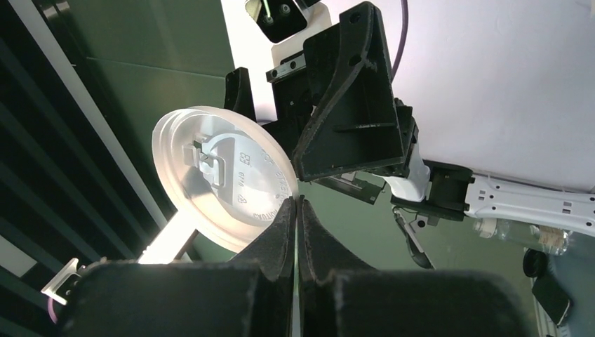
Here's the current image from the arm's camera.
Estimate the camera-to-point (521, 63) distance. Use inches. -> About 23.1 inches.
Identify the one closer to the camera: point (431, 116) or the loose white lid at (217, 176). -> The loose white lid at (217, 176).
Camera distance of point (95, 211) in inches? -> About 64.1 inches.
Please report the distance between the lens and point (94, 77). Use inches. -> About 55.5 inches.
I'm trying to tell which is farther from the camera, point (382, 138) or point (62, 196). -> Point (62, 196).
